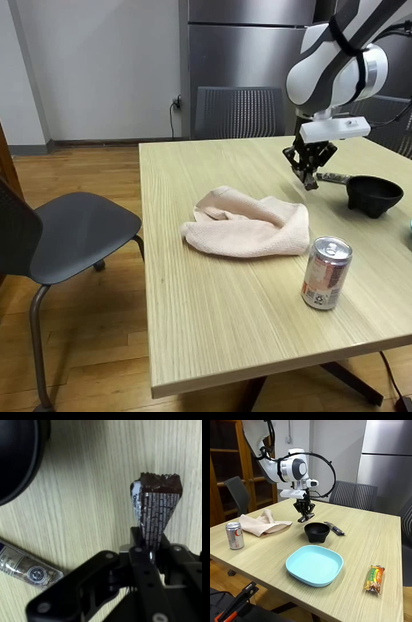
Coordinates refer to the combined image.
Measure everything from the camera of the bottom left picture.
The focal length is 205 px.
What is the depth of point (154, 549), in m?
0.143
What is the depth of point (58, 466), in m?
0.193
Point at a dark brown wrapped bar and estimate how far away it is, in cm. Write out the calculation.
Location: (159, 504)
Endpoints: (132, 499), (171, 516)
Size in the image = √((171 - 132)² + (516 - 499)²) = 43 px
True size ≈ 2.8 cm
Distance = focal length × true size / size in the image = 205 × 2.8 / 43 = 13.3 cm
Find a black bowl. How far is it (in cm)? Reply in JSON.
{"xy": [25, 476], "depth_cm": 13.4}
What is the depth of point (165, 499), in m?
0.130
